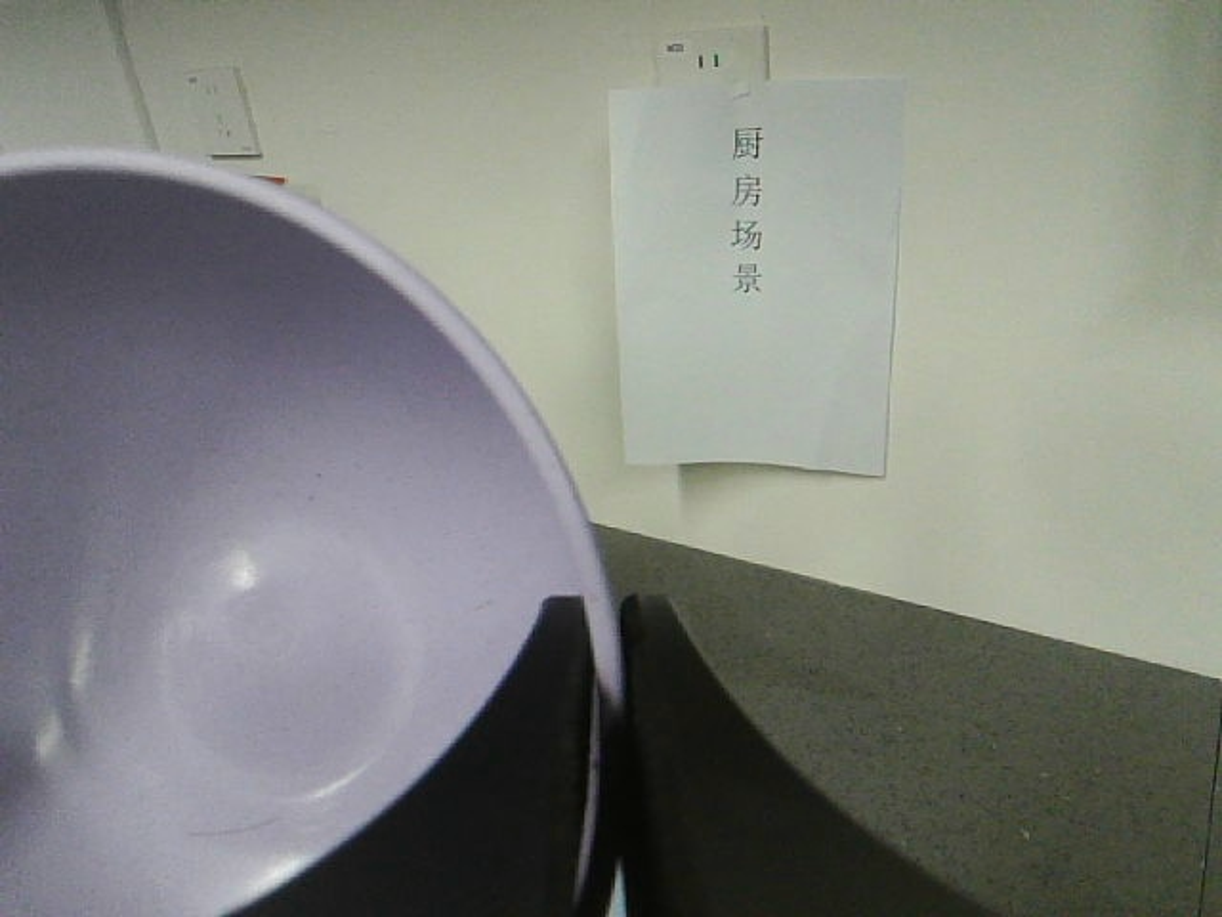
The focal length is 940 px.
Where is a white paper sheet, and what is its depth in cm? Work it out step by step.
Location: (753, 195)
Opposite edges: (756, 86), (756, 461)
Apparent span = 461 - 86 = 375 px
Real span ≈ 29.3 cm
Distance = focal length · real span / apparent span = 940 · 29.3 / 375 = 73.4 cm
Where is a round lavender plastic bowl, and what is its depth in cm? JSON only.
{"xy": [294, 520], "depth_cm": 16.7}
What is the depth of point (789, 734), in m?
0.65
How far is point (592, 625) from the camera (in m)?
0.11
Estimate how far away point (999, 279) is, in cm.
63.6
